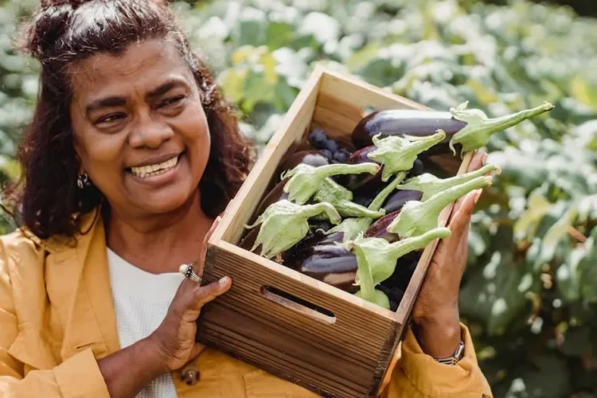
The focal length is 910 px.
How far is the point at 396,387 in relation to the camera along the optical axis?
2.16m

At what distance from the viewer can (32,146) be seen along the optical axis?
2.48 metres

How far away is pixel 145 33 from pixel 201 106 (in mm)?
239

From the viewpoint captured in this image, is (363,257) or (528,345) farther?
(528,345)

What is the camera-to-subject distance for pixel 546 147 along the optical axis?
2.64 m

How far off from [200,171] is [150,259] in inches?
12.7

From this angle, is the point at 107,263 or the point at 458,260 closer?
the point at 458,260

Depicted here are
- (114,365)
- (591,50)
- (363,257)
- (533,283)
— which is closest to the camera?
(363,257)

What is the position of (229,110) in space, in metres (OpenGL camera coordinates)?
(-0.20, 0.26, -2.63)

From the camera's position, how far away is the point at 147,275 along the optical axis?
7.87ft

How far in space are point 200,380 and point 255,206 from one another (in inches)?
18.4

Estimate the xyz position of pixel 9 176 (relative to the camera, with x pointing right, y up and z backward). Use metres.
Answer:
(-0.92, 0.07, -2.92)

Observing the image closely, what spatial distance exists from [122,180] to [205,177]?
1.20 ft

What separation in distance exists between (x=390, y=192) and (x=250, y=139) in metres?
0.85

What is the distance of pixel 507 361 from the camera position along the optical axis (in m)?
2.85

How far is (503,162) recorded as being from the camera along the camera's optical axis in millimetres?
2523

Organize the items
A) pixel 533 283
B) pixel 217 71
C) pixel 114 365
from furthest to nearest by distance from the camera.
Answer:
1. pixel 217 71
2. pixel 533 283
3. pixel 114 365

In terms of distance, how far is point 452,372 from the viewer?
2041 mm

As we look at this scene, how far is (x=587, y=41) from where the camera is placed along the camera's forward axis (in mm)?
4422

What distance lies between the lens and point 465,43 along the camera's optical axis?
3.15m

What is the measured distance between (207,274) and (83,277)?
0.58 m

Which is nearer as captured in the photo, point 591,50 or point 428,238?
point 428,238

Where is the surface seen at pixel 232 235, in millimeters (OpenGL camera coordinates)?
(-138, -76, -1921)
